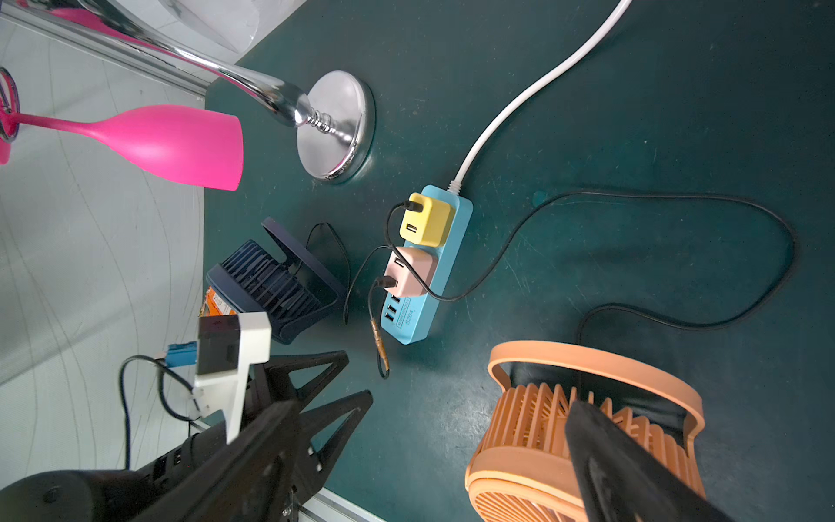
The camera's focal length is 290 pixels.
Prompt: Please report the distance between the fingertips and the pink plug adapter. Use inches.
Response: 8.0 inches

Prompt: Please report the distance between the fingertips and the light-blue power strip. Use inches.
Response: 8.6 inches

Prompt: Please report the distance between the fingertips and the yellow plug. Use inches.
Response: 7.6 inches

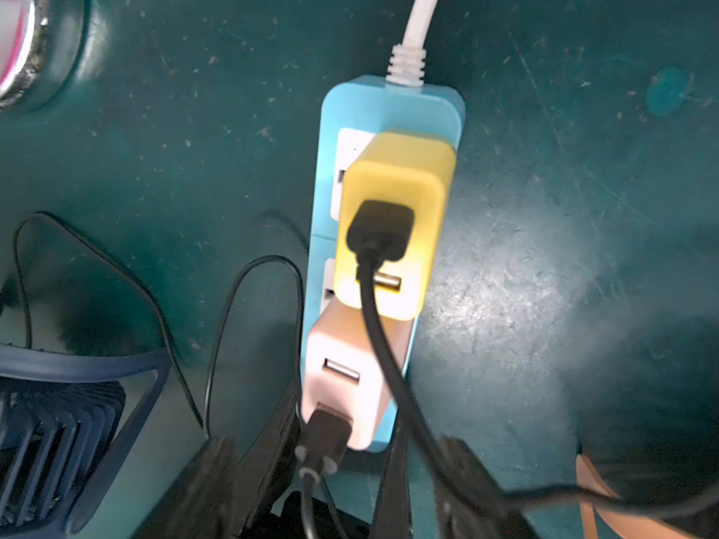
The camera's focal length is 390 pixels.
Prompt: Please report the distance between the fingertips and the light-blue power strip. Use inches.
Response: 4.1 inches

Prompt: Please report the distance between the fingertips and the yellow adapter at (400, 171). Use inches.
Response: 2.8 inches

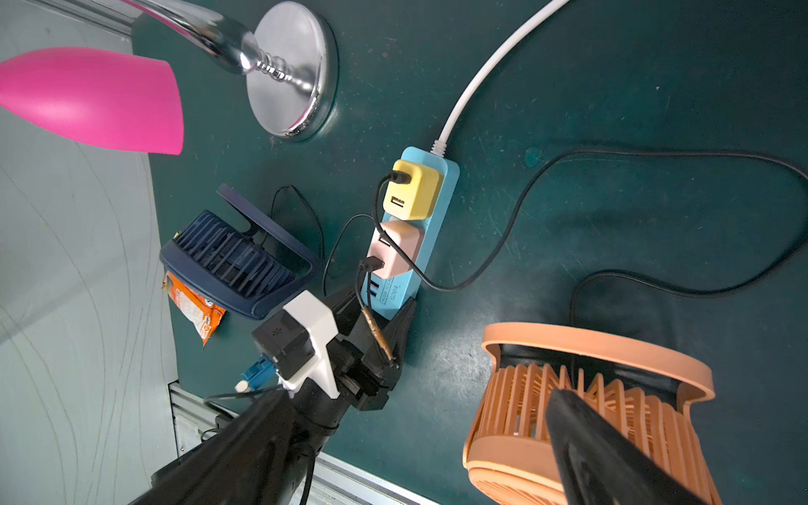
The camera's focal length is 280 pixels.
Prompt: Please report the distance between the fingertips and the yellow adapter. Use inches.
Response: 6.5 inches

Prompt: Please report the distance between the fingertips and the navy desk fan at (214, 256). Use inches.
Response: 11.7 inches

